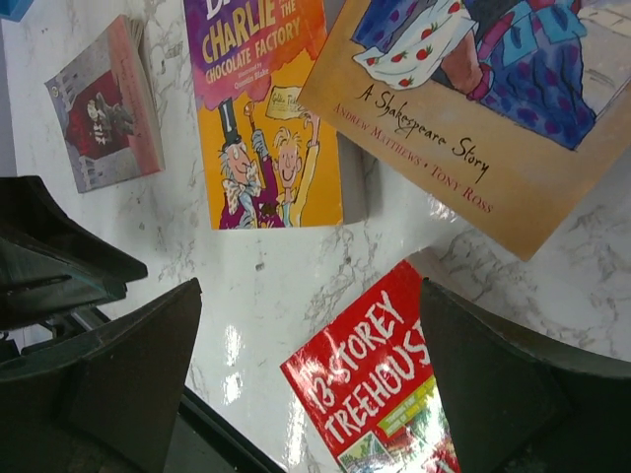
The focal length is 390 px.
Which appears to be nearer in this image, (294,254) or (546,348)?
(546,348)

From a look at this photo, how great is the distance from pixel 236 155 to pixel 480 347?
0.648ft

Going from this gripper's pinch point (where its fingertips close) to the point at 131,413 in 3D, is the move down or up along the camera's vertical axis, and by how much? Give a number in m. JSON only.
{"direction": "down", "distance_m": 0.022}

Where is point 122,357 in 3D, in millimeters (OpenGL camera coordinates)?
(-44, -28, -89)

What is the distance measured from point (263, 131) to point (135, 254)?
0.805 ft

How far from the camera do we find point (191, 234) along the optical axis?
325mm

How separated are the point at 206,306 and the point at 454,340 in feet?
0.836

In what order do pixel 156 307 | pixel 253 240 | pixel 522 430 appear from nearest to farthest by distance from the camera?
pixel 522 430, pixel 156 307, pixel 253 240

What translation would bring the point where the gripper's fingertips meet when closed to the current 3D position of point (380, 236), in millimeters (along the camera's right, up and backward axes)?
(38, 21, -60)

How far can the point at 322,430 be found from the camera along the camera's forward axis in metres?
0.235

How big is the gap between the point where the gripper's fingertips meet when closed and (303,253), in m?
0.099

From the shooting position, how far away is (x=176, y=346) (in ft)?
0.405

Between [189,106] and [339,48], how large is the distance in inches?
6.50

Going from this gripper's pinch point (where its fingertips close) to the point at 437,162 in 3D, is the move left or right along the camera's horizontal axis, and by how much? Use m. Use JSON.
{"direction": "right", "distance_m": 0.051}

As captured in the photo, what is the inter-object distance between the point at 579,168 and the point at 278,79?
0.500ft

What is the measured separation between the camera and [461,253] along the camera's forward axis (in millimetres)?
182

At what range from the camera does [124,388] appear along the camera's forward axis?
0.090 meters

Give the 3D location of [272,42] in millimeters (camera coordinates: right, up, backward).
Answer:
(-23, 108, -213)

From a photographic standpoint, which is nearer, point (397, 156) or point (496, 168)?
point (496, 168)

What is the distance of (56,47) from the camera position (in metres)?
0.454

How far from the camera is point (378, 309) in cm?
19.0

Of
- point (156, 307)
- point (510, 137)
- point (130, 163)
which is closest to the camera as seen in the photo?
point (156, 307)

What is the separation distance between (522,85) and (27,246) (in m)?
0.284

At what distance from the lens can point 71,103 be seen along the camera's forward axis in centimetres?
41.6

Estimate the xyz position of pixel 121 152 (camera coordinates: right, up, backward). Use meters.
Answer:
(-0.186, 0.083, -0.371)

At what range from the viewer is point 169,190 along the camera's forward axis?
13.33 inches

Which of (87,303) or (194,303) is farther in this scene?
(87,303)
